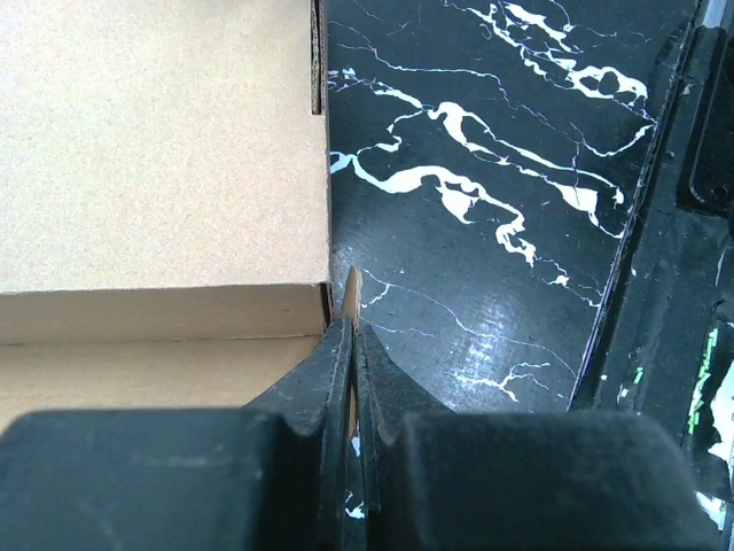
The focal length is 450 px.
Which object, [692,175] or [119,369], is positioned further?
[692,175]

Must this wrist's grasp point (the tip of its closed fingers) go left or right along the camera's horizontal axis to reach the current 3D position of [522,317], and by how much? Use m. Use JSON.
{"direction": "right", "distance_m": 0.074}

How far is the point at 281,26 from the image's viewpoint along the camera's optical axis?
0.539ft

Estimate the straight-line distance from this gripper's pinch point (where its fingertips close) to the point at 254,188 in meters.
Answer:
0.057

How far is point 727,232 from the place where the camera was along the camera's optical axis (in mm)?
220

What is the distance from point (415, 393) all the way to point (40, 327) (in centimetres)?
14.6

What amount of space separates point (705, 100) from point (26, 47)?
0.321 metres

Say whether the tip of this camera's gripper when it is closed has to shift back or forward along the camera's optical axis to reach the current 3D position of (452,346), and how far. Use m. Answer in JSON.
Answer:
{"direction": "forward", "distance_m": 0.044}

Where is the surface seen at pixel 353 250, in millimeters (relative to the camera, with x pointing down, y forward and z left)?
(-13, 205, 2)

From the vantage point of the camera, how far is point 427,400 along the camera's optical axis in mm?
85

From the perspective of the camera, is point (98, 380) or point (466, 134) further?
point (466, 134)

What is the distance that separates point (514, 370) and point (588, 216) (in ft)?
0.285

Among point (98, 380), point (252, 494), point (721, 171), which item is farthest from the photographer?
point (721, 171)

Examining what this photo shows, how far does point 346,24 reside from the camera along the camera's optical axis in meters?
0.249

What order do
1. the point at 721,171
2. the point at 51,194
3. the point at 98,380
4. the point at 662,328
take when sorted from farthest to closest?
the point at 721,171 > the point at 662,328 > the point at 98,380 > the point at 51,194

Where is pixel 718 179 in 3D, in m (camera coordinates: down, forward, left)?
(-0.049, 0.222, -0.180)

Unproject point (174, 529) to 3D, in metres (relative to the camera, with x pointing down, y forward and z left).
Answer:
(0.016, 0.028, 0.012)

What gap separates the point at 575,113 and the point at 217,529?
26.3cm

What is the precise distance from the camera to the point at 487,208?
21.5 centimetres

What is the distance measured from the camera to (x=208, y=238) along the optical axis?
0.447ft

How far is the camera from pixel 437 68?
0.242 meters

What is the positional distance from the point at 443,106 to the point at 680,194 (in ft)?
0.422

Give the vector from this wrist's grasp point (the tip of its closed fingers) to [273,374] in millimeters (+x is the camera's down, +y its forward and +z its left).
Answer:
(20, 33, 33)

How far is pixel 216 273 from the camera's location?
0.133 metres

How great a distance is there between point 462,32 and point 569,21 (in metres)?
0.065

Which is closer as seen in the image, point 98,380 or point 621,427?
point 621,427

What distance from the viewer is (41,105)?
0.149 metres
